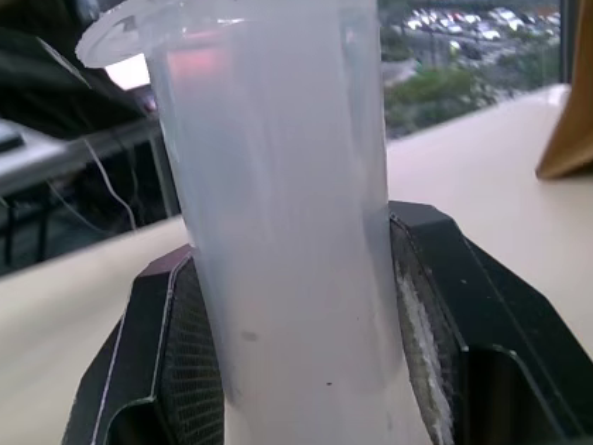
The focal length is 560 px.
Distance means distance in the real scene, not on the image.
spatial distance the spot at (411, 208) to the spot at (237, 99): 0.034m.
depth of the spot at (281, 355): 0.088m.
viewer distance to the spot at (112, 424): 0.059m.
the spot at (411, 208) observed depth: 0.093m.
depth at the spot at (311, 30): 0.076m.
